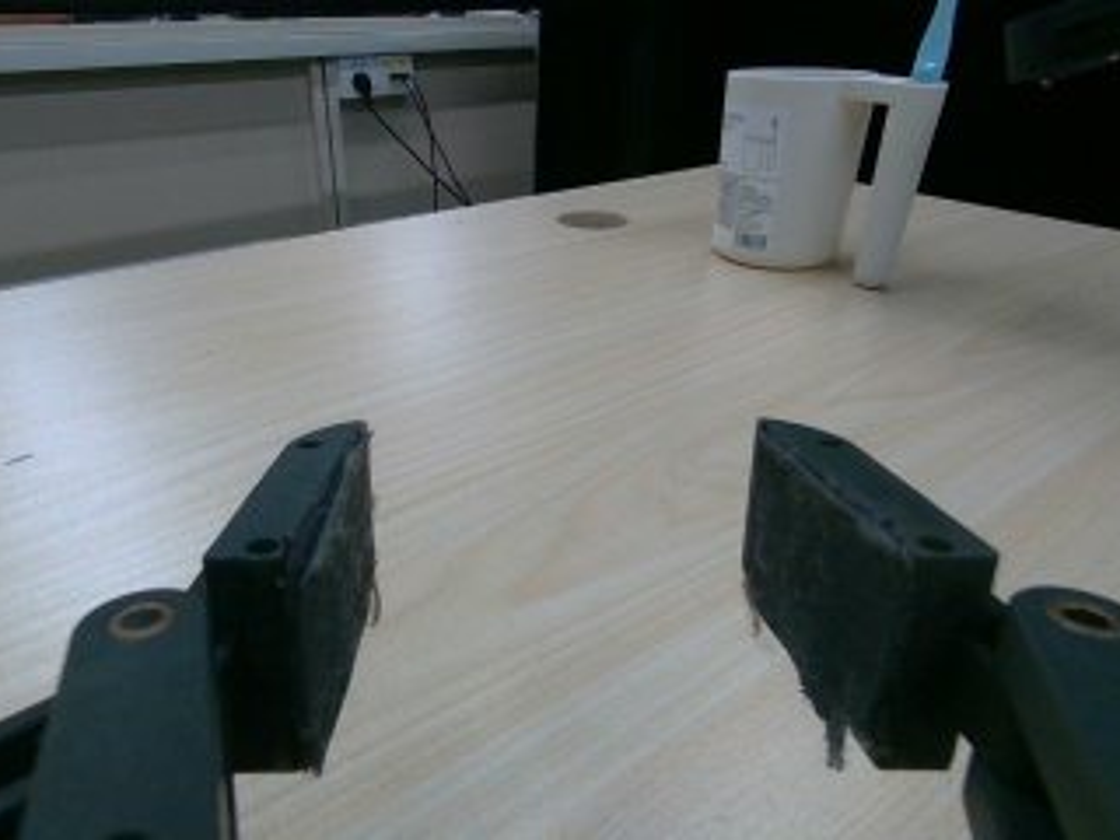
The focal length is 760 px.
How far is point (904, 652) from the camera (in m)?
0.069
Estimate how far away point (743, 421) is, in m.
0.269
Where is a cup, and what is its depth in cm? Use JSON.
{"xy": [789, 166], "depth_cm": 38.5}
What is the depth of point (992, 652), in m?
0.066
